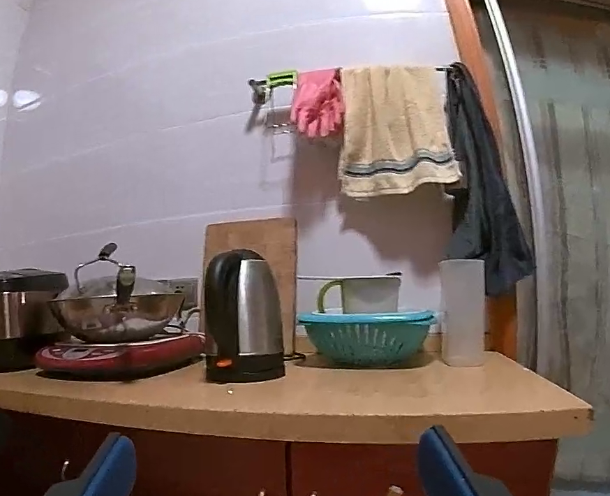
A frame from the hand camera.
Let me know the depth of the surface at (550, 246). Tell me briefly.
It's about 4.1 ft away.
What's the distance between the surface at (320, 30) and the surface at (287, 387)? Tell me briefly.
My estimate is 3.4 ft.
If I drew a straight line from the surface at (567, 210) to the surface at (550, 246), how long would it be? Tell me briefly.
Somewhere around 0.5 ft.
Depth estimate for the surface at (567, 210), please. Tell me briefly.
I'd estimate 4.1 ft.
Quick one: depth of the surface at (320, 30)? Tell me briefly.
That's 3.9 ft.
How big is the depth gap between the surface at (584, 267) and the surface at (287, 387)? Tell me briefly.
The gap is 1.8 ft.
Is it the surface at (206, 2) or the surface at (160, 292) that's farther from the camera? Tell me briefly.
The more distant is the surface at (206, 2).
